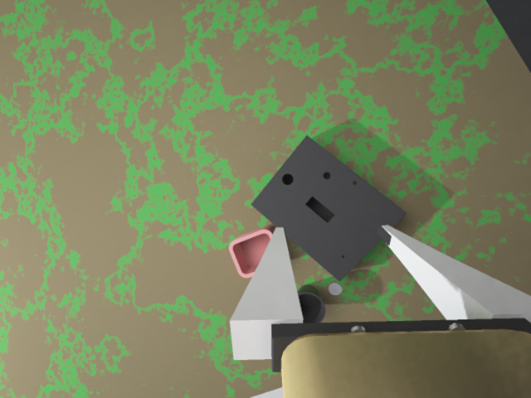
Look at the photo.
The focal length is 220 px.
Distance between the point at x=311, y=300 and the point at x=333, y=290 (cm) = 4 cm
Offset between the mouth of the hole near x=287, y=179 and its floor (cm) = 3 cm
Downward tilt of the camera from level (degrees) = 77°
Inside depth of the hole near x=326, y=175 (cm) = 1 cm
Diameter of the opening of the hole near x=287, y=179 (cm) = 2 cm
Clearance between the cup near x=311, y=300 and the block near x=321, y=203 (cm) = 4 cm
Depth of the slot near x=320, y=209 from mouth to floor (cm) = 3 cm
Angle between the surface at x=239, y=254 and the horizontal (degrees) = 88°
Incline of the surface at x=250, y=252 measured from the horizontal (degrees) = 0°
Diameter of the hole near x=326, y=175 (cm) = 1 cm
